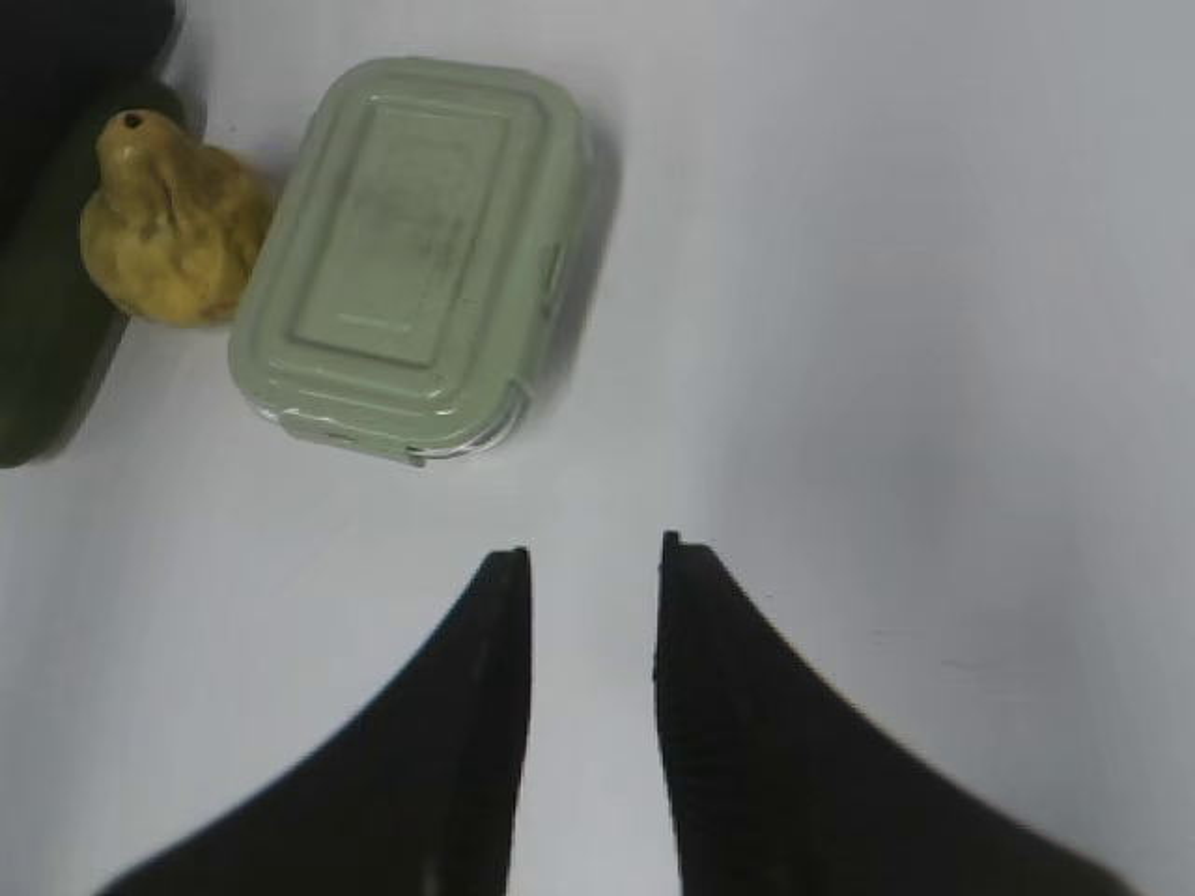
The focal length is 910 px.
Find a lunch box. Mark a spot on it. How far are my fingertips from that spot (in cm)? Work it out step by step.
Where the fingertips would meet: pixel (593, 606), depth ~ 12.1 cm
Lunch box: pixel (413, 256), depth ~ 31.0 cm
Forward = object depth - fingertip depth = 31.0 - 12.1 = 18.9 cm
Right of the fingertips ~ -6.3 cm
Down from the fingertips ~ -7.9 cm
Total distance = sqrt(forward**2 + right**2 + down**2) = sqrt(18.9**2 + (-6.3)**2 + (-7.9)**2) = 21.4 cm
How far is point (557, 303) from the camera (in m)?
0.316
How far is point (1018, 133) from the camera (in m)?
0.351
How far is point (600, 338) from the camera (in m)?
0.352
